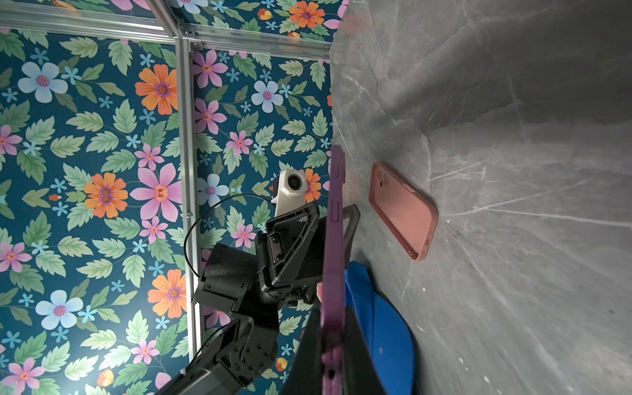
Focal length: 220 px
I'd like the distance from the camera to pixel <288, 380>. (Unit: cm)
5.9 centimeters.

Find the distance between pixel <210, 81> and the camera. (Unit: cm)
61.3 centimeters.

From this vantage point, how far off is pixel <219, 132>, in cm?
62.2 centimeters.

From this vantage point, how far off is pixel <238, 237>, in cm?
64.4 centimeters.

Find the distance between pixel <158, 235> and the camera. (Unit: cm)
58.6 centimeters.

what is distance of pixel <94, 161> to the camera
(Unit: cm)
54.4 centimeters.

Tell me the distance from the viewpoint to pixel <580, 81>. (Unit: cm)
12.8 centimeters.

How far would I have to move to get from pixel <288, 380> to pixel <238, 237> in a straight line, in cm?
64.3 centimeters.

